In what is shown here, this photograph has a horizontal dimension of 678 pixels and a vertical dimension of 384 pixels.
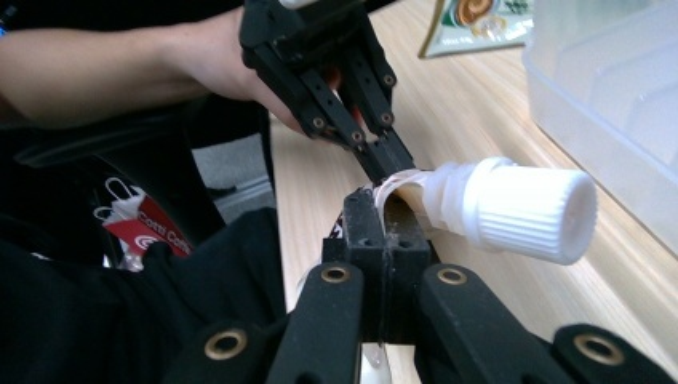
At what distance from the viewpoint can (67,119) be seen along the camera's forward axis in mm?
331

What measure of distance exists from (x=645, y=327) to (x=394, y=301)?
5.59 inches

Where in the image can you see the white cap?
[518,210]

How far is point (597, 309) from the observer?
15.7cm

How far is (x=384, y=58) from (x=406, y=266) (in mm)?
159

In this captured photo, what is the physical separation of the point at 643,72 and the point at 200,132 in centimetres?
127.3

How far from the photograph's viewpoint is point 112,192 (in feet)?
3.43

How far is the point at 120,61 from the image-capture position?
0.941ft

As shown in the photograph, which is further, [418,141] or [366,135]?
[418,141]

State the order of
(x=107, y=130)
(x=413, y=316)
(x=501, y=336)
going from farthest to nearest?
1. (x=107, y=130)
2. (x=413, y=316)
3. (x=501, y=336)

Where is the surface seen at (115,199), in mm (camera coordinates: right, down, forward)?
(-686, 22, 1064)

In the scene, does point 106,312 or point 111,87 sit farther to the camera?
point 111,87

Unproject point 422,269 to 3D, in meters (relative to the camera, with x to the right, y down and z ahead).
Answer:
(0.018, 0.017, 0.076)

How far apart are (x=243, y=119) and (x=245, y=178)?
10.04 inches

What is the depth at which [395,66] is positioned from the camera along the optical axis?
0.35m

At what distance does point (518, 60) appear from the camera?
28.7cm

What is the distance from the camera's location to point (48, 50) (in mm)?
298

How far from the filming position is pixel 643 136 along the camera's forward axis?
0.524ft
